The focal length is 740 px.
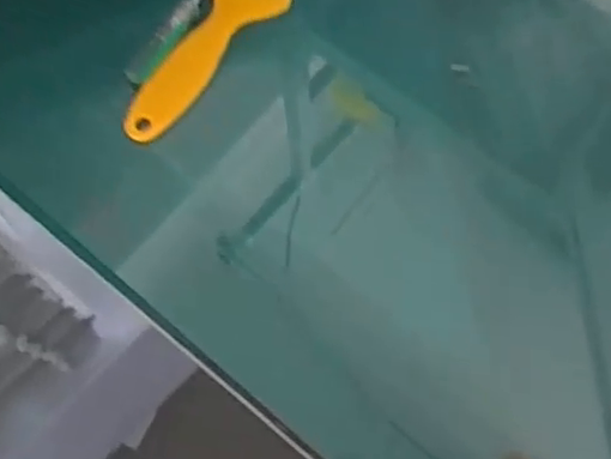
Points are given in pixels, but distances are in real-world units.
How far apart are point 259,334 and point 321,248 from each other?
223mm

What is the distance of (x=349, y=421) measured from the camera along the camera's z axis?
1640mm

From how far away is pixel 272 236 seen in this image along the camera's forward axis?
1.513 meters

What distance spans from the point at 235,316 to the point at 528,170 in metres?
0.654

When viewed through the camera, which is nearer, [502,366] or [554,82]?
[554,82]

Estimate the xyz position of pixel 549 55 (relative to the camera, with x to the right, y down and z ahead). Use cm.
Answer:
(44.6, -31.8, 131.8)

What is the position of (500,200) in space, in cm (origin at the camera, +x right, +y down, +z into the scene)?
(39.9, -5.9, 149.2)

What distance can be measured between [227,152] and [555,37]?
2.075ft

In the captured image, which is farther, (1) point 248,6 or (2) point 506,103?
(2) point 506,103

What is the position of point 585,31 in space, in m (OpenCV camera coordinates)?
(0.493, -0.349, 1.265)

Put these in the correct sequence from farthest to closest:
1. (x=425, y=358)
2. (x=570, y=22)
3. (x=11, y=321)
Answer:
(x=425, y=358) > (x=570, y=22) > (x=11, y=321)

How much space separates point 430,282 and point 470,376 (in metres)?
0.226

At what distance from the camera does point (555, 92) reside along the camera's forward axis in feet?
4.402

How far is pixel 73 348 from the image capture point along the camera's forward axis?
84.7 cm

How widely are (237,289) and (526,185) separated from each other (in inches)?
24.15

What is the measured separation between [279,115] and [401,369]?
0.642 m

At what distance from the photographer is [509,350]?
5.232 ft

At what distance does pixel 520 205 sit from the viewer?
4.845 ft

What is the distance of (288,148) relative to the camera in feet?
4.836

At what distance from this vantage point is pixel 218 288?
56.91 inches

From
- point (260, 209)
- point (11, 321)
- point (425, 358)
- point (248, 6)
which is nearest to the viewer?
point (248, 6)

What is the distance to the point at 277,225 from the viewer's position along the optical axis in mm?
1515
